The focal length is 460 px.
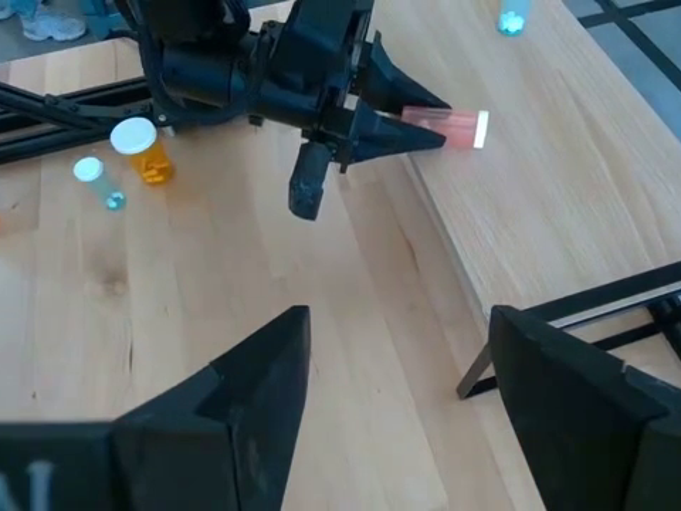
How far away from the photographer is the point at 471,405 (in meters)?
0.396

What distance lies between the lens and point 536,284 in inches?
11.36

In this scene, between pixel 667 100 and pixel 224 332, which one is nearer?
pixel 224 332

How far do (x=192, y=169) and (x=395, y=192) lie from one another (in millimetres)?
238

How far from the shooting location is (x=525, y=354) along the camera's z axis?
87 millimetres

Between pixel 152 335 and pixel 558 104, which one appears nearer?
pixel 558 104

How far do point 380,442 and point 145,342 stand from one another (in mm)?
239

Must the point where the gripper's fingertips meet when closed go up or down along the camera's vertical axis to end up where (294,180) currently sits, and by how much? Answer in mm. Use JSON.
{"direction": "up", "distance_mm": 67}

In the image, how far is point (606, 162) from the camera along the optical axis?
32.9 centimetres

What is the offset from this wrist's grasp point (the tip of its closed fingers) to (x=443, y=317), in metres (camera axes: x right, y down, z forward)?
(0.083, 0.041, 0.327)

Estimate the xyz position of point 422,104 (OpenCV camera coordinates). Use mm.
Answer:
(65, -120, 361)

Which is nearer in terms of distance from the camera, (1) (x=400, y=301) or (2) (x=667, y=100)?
(1) (x=400, y=301)

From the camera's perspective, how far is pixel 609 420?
0.208 ft

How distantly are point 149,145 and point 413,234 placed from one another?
0.292m

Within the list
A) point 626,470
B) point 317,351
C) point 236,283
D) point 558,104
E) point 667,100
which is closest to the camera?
point 626,470

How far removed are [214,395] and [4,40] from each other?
100.69 inches

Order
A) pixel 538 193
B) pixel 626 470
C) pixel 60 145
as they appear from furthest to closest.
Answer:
1. pixel 60 145
2. pixel 538 193
3. pixel 626 470

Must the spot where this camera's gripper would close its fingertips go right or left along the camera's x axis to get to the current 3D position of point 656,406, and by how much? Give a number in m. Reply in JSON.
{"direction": "right", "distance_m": 0.029}

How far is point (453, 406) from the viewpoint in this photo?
39.6 centimetres

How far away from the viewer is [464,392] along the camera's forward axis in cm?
38.7

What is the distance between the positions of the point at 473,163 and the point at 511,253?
0.078m

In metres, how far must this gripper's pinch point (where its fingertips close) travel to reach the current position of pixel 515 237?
0.224

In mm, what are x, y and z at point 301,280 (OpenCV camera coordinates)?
(-39, 25, 464)

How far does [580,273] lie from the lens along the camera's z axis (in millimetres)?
290

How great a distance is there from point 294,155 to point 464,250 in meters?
0.298

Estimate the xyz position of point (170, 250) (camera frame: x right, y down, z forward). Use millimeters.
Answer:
(-179, -5, 491)

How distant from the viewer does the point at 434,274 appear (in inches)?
18.00
